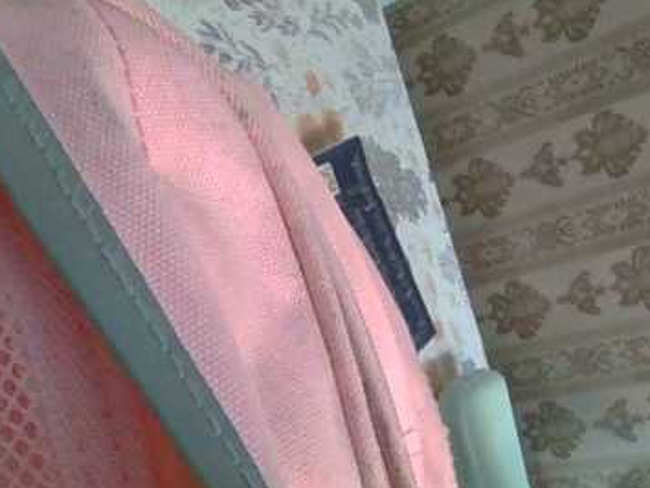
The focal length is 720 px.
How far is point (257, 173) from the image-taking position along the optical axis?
0.392 feet

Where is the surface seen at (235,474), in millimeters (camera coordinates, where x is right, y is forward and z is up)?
(-9, 73, -24)

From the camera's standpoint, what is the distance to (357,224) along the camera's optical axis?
1.890 ft

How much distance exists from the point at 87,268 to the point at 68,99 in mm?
26

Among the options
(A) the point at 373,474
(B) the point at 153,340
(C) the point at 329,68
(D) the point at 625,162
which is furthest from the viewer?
(D) the point at 625,162

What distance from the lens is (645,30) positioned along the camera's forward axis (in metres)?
0.719

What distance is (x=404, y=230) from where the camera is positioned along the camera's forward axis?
677 mm

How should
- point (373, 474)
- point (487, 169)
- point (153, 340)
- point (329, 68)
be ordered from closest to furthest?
point (153, 340) → point (373, 474) → point (329, 68) → point (487, 169)

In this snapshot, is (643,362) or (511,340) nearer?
(643,362)

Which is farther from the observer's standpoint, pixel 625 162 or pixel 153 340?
pixel 625 162

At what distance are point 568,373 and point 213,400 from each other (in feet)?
2.529

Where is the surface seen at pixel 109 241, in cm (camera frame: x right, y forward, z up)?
(-2.5, 8.3, 0.0)

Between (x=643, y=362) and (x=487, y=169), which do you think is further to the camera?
(x=487, y=169)

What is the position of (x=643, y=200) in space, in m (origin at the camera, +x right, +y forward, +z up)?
(0.314, 0.732, 0.041)

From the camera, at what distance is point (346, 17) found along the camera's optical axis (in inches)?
27.58

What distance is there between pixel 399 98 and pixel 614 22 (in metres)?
0.216

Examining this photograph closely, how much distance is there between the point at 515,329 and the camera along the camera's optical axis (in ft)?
2.660

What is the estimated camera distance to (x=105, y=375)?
92 millimetres

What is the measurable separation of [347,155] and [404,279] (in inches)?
4.52

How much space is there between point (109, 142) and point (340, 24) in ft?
2.041

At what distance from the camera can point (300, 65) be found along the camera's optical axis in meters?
0.602

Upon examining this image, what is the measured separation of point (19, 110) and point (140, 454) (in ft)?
0.150

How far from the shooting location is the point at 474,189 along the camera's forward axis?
0.820 metres
